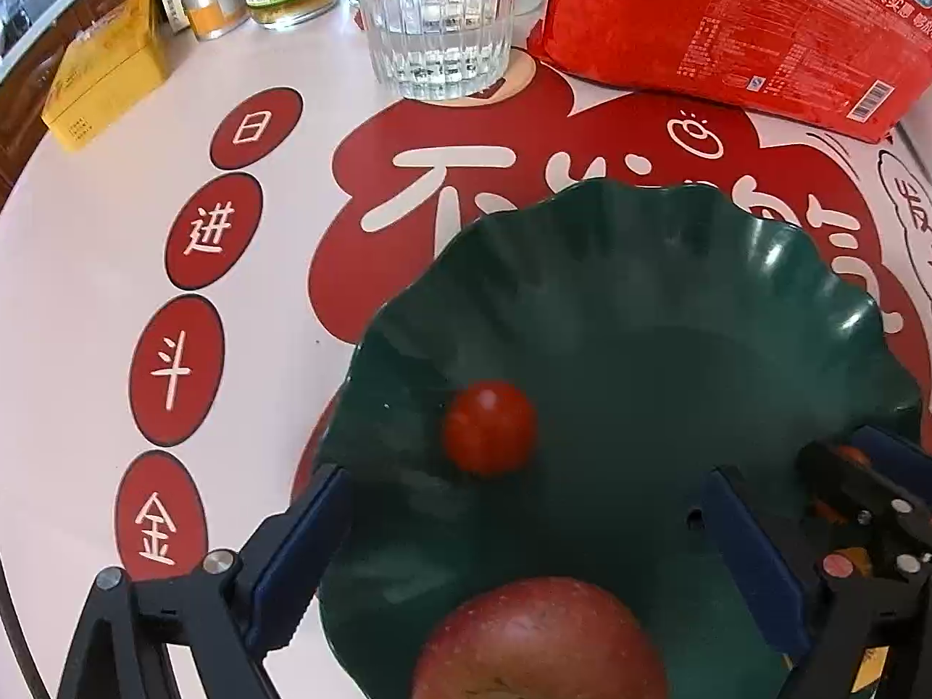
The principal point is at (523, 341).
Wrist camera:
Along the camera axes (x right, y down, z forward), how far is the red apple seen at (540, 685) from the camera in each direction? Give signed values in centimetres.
(0.3, 6.9, 7.1)
